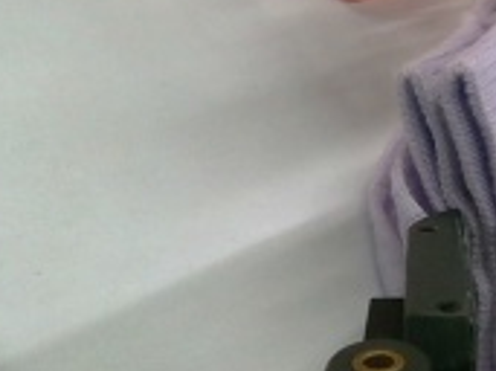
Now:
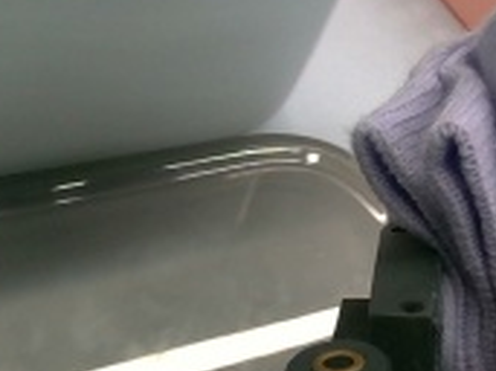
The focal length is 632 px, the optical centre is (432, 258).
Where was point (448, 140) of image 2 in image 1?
moved
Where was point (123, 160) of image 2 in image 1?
out of view
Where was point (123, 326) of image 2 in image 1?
out of view
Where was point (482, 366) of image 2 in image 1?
moved
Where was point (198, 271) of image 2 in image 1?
out of view
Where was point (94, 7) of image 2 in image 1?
out of view
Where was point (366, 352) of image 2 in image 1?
on the gripper
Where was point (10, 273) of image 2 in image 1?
out of view
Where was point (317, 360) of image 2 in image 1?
on the gripper
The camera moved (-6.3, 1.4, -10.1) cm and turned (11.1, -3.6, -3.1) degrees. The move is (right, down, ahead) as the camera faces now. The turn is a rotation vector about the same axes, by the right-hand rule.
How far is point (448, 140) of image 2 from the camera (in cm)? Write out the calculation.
Match in image 1: it moved, so can't triangulate
Estimated depth ≈ 8.3 cm
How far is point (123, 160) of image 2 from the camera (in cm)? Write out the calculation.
Match in image 1: out of view, so can't triangulate
Estimated depth ≈ 15.7 cm
